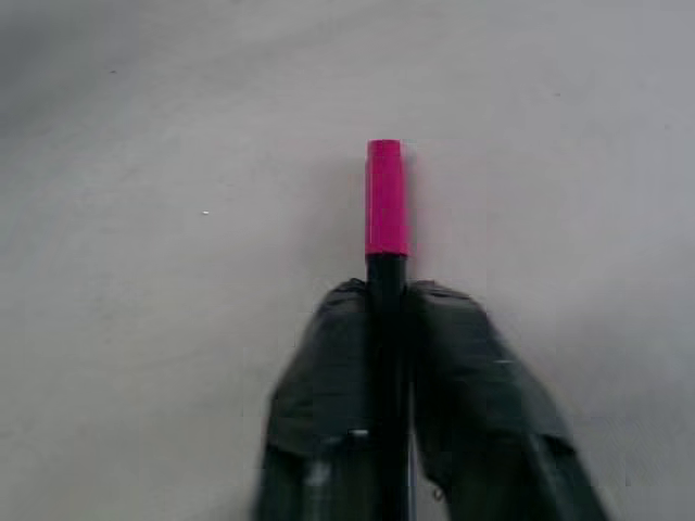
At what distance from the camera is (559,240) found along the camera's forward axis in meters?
0.11

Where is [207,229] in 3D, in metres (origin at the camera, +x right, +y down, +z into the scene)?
(-0.038, -0.009, 0.118)

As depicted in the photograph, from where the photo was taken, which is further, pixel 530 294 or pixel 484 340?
pixel 530 294

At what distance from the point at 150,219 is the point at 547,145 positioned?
4.55 inches

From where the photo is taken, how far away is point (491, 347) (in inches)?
2.63

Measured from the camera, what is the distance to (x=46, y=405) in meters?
0.10

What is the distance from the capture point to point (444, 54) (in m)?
0.14

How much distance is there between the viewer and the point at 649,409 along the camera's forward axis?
86 millimetres

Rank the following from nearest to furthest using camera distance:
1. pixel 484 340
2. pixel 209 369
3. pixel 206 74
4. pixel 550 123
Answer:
pixel 484 340
pixel 209 369
pixel 550 123
pixel 206 74

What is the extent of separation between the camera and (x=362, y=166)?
0.12m

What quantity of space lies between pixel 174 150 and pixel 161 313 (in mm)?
55

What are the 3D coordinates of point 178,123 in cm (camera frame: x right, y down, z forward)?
(-5.4, -4.5, 13.8)

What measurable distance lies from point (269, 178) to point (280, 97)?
0.03 m

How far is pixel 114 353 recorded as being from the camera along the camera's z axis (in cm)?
10.4

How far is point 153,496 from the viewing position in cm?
8.7

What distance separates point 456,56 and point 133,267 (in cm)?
12.0

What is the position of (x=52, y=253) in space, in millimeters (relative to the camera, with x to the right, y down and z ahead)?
(-82, -2, 119)

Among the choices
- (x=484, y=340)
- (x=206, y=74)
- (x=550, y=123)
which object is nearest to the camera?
(x=484, y=340)

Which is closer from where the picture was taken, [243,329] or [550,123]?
[243,329]

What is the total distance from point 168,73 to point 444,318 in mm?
133

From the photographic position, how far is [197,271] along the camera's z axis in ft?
0.37
